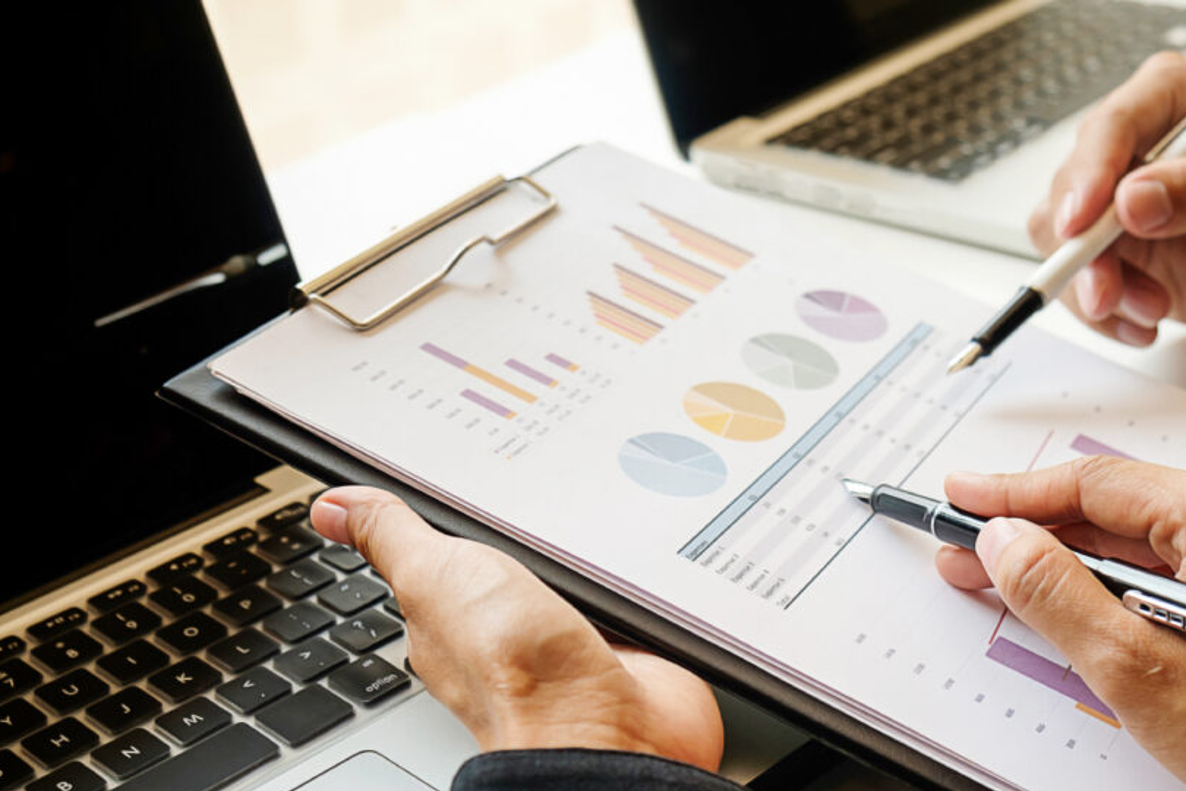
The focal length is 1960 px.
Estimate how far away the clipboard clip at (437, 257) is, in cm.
60.3
